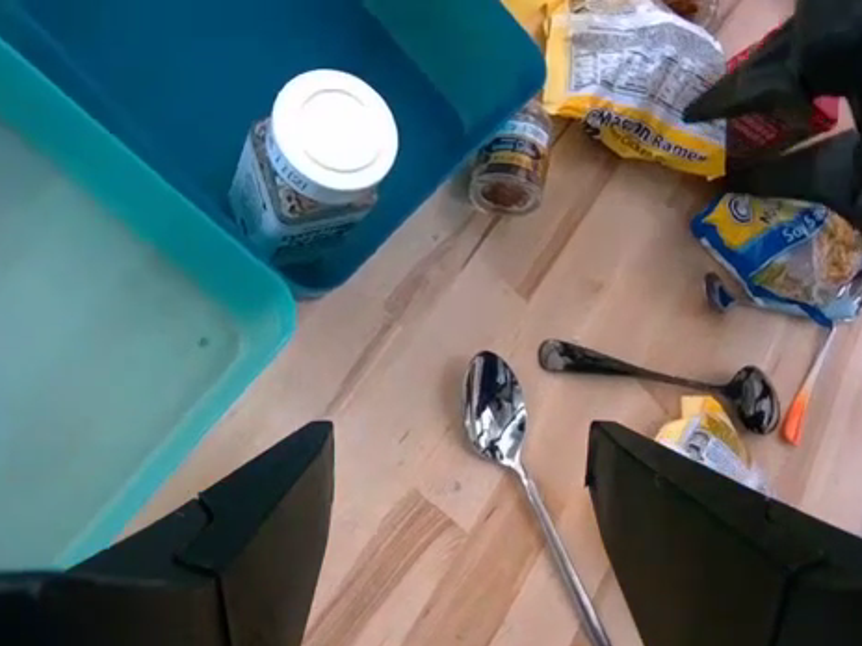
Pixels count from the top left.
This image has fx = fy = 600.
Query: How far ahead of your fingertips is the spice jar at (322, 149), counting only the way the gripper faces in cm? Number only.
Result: 11.5
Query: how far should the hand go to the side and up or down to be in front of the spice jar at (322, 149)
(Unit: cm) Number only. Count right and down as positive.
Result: -4.1, -4.7
